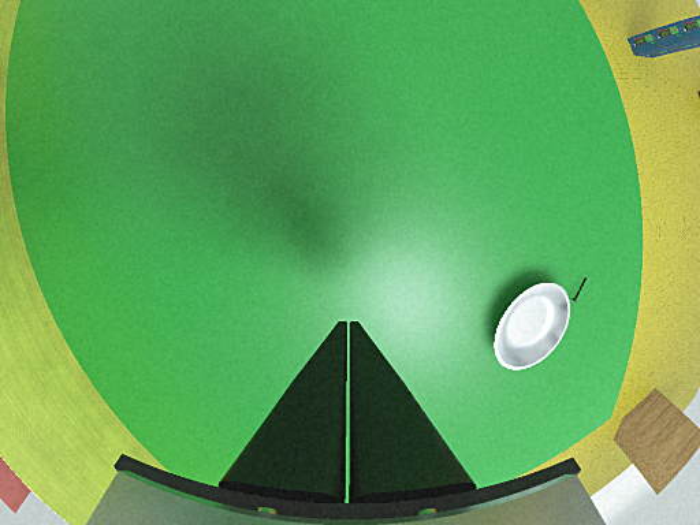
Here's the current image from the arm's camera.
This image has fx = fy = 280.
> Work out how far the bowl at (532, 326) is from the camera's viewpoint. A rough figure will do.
roughly 21 centimeters
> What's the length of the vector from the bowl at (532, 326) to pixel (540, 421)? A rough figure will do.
roughly 17 centimeters
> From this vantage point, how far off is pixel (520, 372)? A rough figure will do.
roughly 22 centimeters
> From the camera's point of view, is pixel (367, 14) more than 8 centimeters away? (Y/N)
Y
